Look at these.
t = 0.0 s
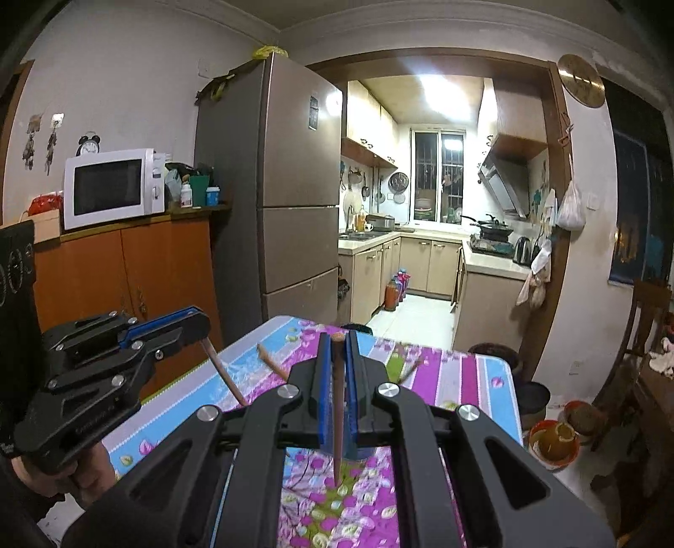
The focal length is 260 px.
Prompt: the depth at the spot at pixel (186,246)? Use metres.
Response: About 0.91 m

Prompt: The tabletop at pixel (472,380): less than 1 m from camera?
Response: Yes

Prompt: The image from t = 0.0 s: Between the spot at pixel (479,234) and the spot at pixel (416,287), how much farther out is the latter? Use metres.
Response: About 1.00 m

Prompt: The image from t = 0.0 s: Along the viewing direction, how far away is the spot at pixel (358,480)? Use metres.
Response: About 0.32 m

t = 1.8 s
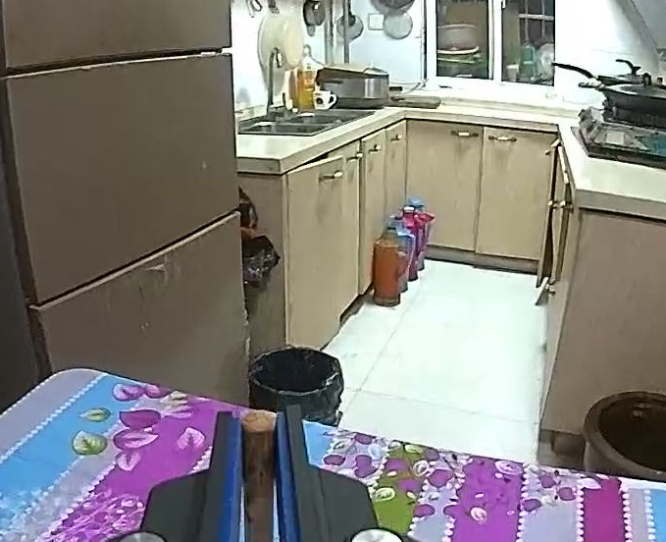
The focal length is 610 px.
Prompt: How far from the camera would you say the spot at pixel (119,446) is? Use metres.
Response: About 0.57 m

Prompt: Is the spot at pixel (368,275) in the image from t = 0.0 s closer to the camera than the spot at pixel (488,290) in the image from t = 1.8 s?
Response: Yes

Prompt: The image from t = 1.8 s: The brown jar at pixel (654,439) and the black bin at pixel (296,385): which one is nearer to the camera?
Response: The brown jar

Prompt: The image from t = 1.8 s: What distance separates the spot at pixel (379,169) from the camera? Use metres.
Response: About 2.57 m

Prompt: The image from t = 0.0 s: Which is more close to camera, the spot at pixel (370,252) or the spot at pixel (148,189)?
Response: The spot at pixel (148,189)

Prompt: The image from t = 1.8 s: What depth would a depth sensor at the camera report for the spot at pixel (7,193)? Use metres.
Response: About 0.77 m

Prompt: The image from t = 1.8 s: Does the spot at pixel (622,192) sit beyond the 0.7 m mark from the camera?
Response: Yes

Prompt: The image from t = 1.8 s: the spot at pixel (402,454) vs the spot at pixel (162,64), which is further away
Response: The spot at pixel (162,64)

